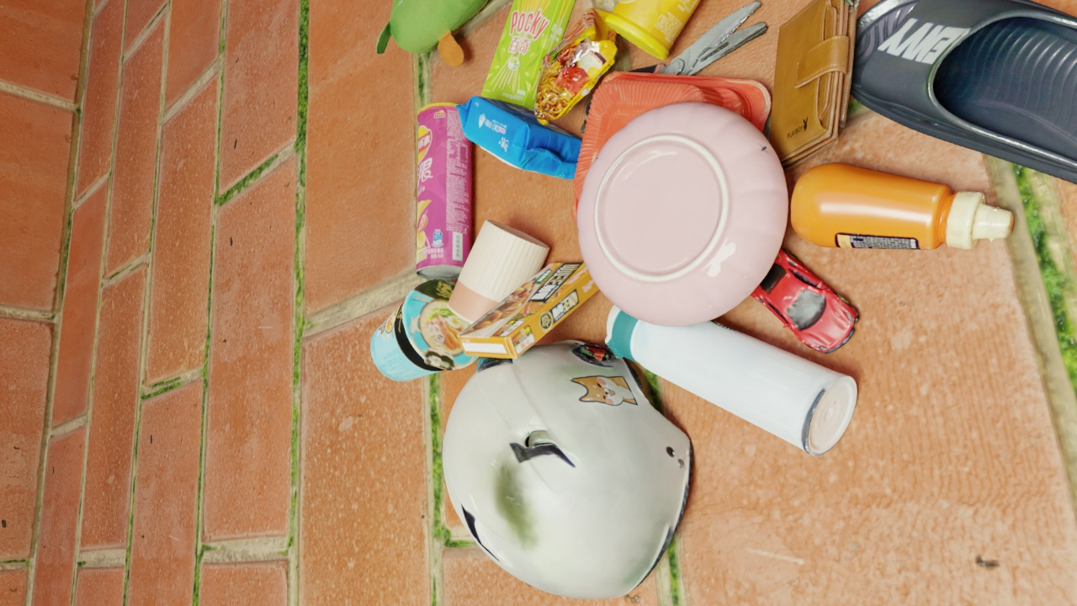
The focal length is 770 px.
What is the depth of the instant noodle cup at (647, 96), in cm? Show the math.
Edge pixels: (572, 181), (770, 97)
Physical span across the line of sight ≈ 20.2 cm
Apparent span = √((770 − 572)² + (181 − 97)²) = 215 px
Depth = focal length × physical span ÷ apparent span = 770 × 20.2 ÷ 215 = 72.3 cm
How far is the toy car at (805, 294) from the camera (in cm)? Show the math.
Edge pixels: (768, 272), (848, 340)
Physical span across the line of sight ≈ 8.7 cm
Apparent span = √((848 − 768)² + (340 − 272)²) = 105 px
Depth = focal length × physical span ÷ apparent span = 770 × 8.7 ÷ 105 = 63.8 cm
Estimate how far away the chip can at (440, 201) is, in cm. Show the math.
Edge pixels: (445, 102), (443, 279)
Physical span across the line of sight ≈ 22.0 cm
Apparent span = √((445 − 443)² + (279 − 102)²) = 177 px
Depth = focal length × physical span ÷ apparent span = 770 × 22.0 ÷ 177 = 95.7 cm
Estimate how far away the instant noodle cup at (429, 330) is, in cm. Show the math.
Edge pixels: (370, 346), (470, 322)
Physical span across the line of sight ≈ 12.4 cm
Apparent span = √((470 − 370)² + (346 − 322)²) = 103 px
Depth = focal length × physical span ÷ apparent span = 770 × 12.4 ÷ 103 = 92.7 cm
